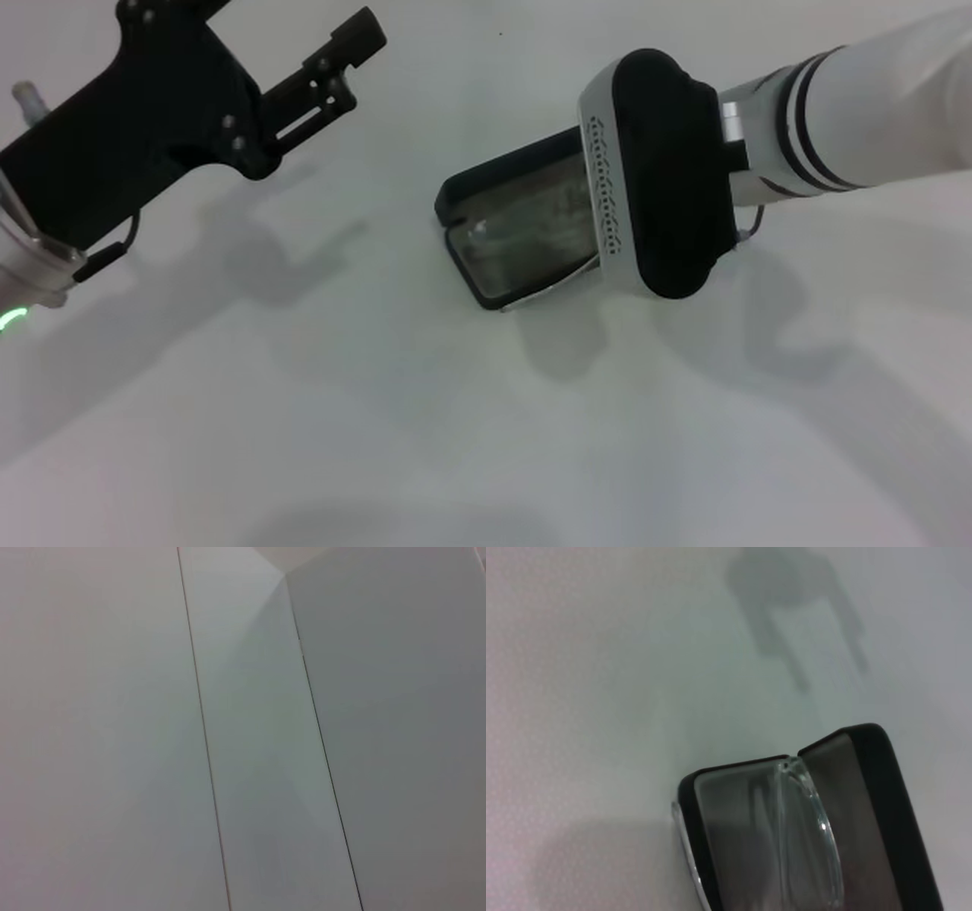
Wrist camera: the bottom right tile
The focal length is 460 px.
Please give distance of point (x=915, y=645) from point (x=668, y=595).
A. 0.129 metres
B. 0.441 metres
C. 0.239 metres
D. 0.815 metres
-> C
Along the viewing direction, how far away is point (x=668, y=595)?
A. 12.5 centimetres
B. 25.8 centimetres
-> B
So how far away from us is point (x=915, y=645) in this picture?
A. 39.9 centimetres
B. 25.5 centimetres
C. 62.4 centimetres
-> A
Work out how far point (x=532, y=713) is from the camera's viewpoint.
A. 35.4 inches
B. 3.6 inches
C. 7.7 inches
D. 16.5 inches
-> C
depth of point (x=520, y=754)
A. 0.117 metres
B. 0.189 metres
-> B
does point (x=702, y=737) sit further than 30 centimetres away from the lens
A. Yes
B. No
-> B
